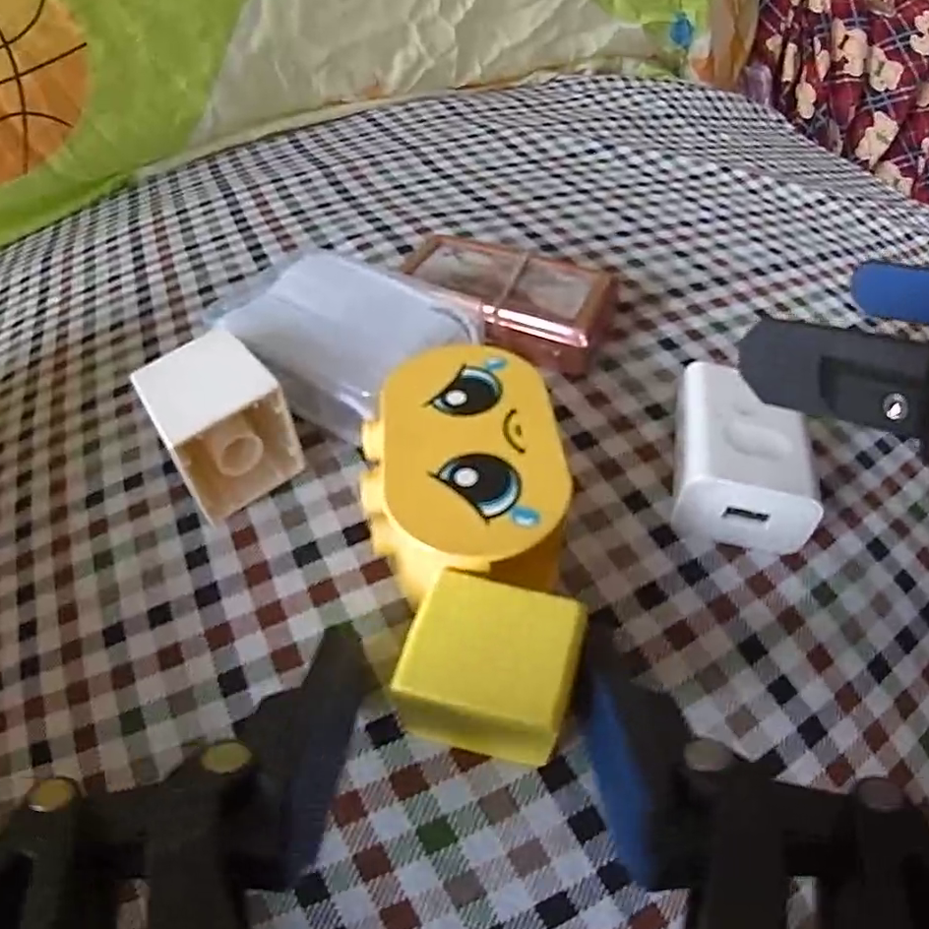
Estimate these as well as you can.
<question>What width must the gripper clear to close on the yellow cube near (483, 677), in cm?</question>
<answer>3</answer>
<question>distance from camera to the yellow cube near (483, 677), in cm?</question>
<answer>10</answer>
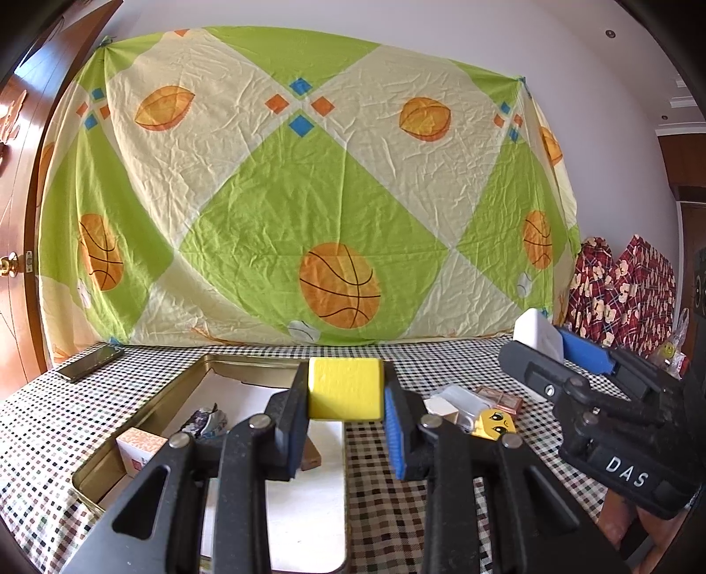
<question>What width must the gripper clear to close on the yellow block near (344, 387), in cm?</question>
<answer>3</answer>
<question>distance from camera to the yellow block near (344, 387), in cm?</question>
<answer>10</answer>
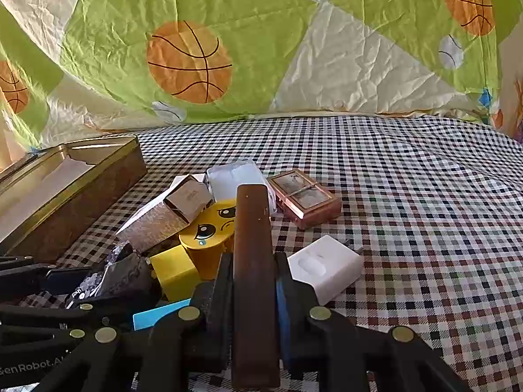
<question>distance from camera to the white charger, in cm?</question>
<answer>16</answer>
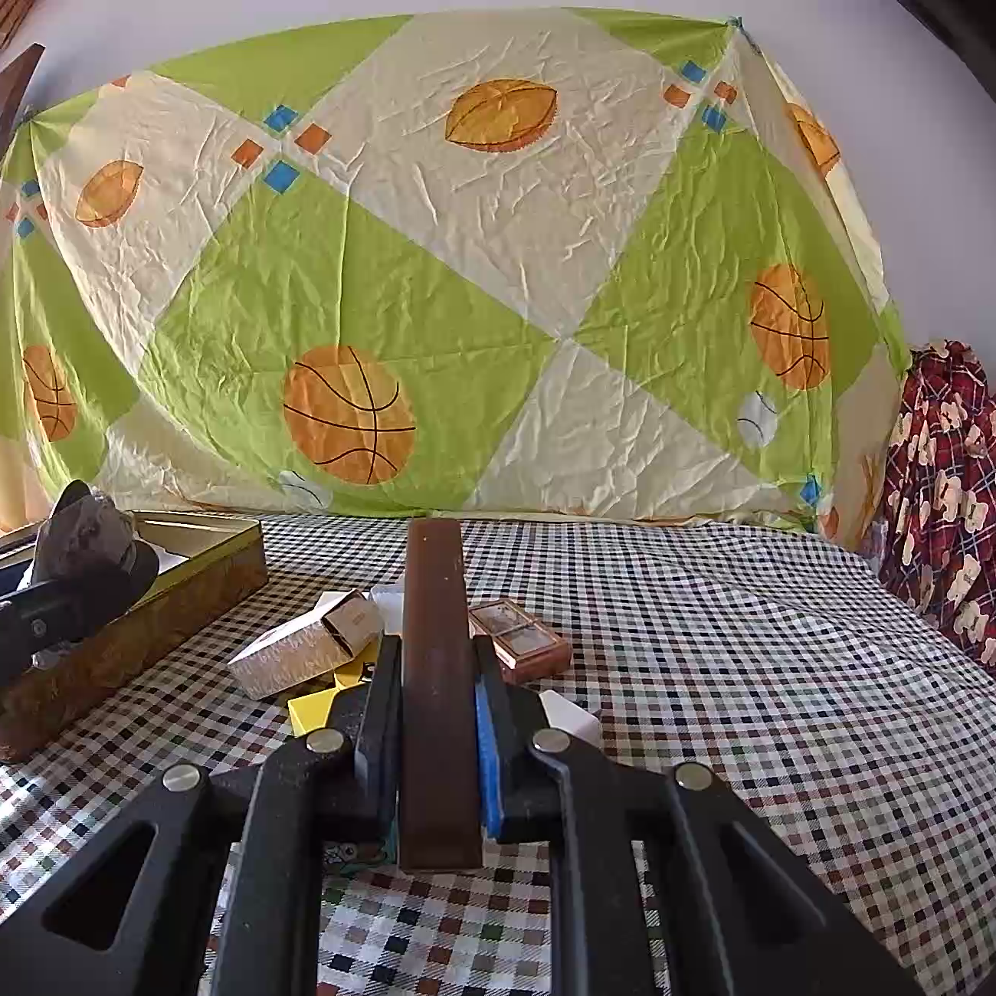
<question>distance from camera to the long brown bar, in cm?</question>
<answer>8</answer>
